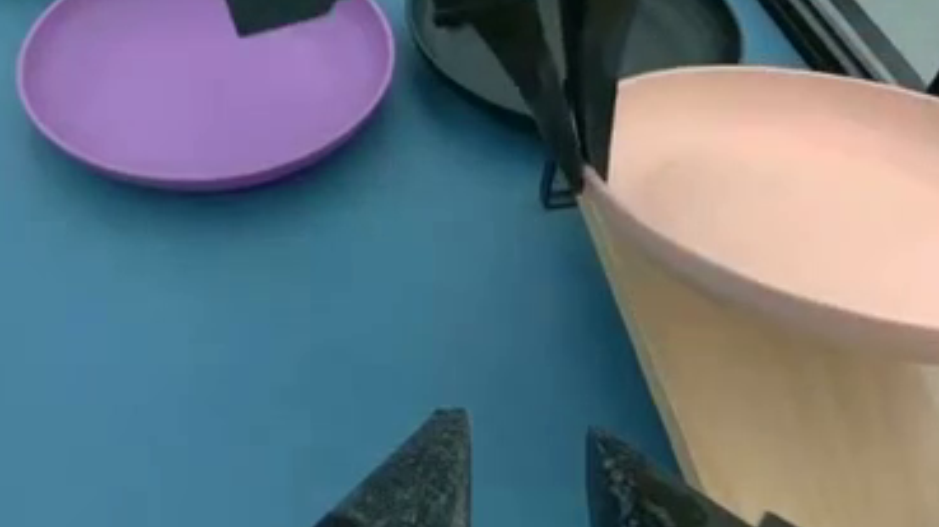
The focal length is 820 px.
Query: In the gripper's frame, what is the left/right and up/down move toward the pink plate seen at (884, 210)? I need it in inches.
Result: Shift 6.9 in right and 1.2 in down.
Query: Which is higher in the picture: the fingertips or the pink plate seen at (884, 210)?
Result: In the picture, the pink plate seen at (884, 210) appears higher than the fingertips.
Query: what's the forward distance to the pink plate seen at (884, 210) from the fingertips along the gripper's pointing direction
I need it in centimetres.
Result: 23.5 cm ahead.
